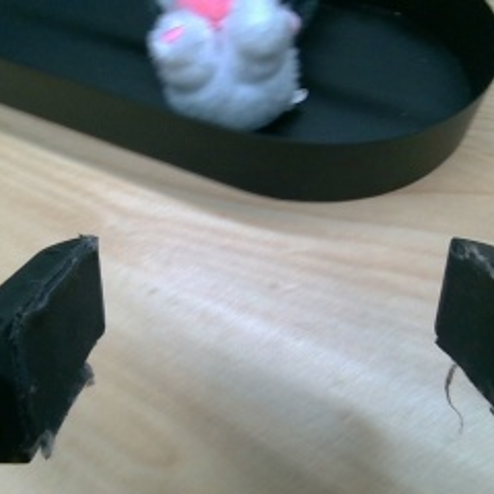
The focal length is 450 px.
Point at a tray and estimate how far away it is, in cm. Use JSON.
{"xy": [400, 56], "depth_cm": 21.7}
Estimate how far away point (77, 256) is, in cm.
8.4
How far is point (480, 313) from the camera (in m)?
0.081
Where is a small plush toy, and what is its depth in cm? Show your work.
Pixel: (221, 42)
Edge pixels: (155, 64), (297, 64)
Span in pixels = 297 - 155 = 142 px
Real span ≈ 5.1 cm
Distance from the camera = focal length · real span / span in pixels = 450 · 5.1 / 142 = 16.2 cm
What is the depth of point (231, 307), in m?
0.146
